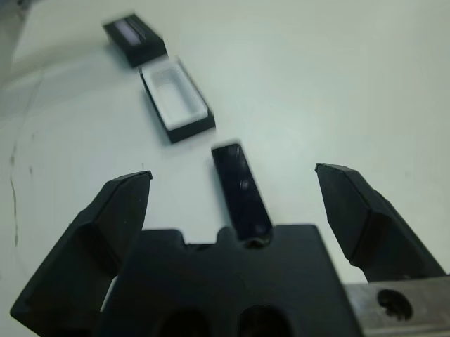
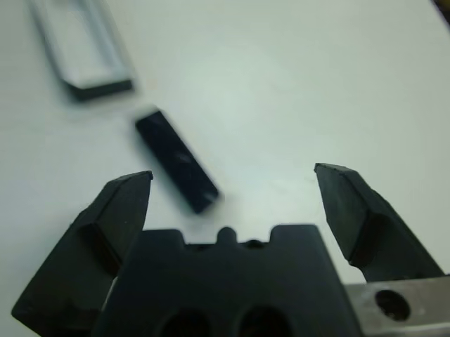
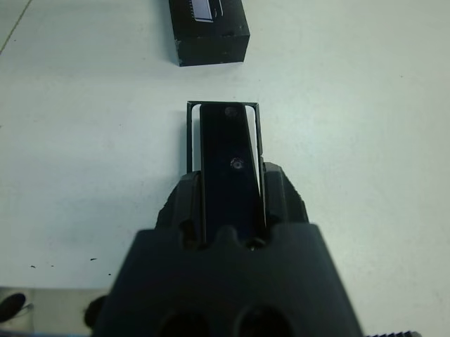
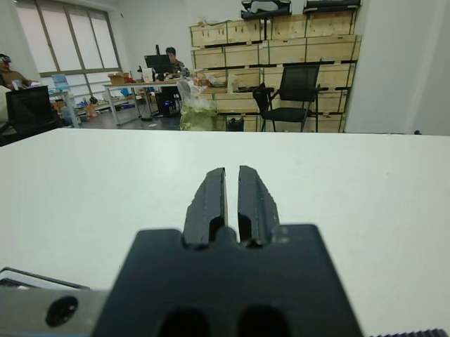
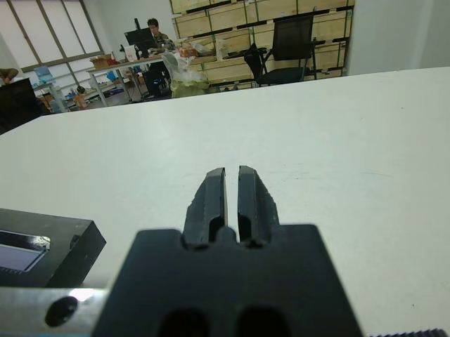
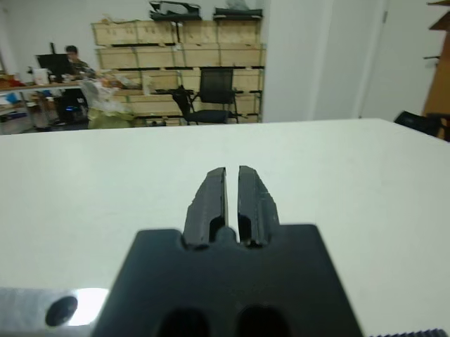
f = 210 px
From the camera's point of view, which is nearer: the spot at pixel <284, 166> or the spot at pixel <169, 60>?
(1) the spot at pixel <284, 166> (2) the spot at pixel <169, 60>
(1) the spot at pixel <284, 166>
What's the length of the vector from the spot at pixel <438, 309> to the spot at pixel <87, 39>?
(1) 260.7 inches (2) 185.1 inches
(2) 185.1 inches
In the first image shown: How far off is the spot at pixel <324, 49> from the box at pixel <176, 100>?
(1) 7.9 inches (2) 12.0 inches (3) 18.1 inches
(1) 7.9 inches
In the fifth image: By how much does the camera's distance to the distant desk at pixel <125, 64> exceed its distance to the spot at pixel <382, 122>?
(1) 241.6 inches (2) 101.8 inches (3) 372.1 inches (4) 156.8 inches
(2) 101.8 inches
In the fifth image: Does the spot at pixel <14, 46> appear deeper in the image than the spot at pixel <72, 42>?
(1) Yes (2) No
(2) No
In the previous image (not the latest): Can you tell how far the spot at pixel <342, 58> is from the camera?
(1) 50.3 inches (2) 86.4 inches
(2) 86.4 inches
